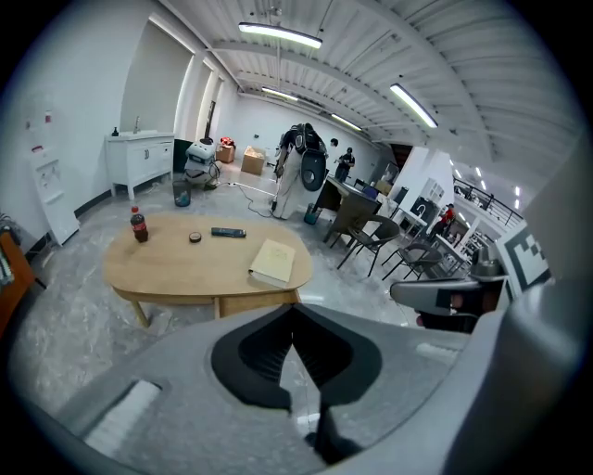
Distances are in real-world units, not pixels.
Measured point to point, point (373, 167) and point (220, 125) are 19.9 feet apart.
Point (220, 125) has a depth from the camera of 11.8 feet.
distance from point (184, 232) to point (212, 271) is roughly 0.9 feet
Relative to the camera, point (212, 271) sits at a depth of 1.6 feet.
Measured from the camera, point (373, 167) is 16.8 feet away.
